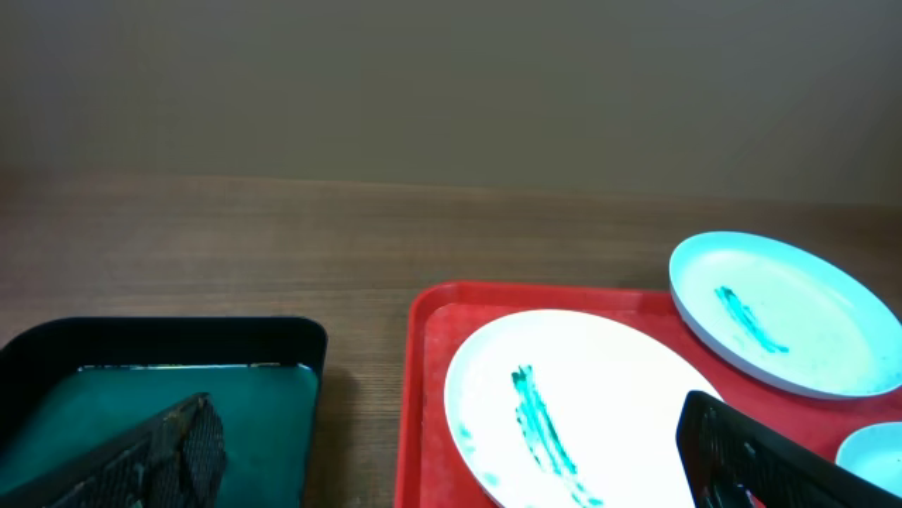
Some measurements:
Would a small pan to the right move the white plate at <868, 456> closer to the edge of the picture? no
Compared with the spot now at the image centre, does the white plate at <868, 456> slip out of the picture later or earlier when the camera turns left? earlier
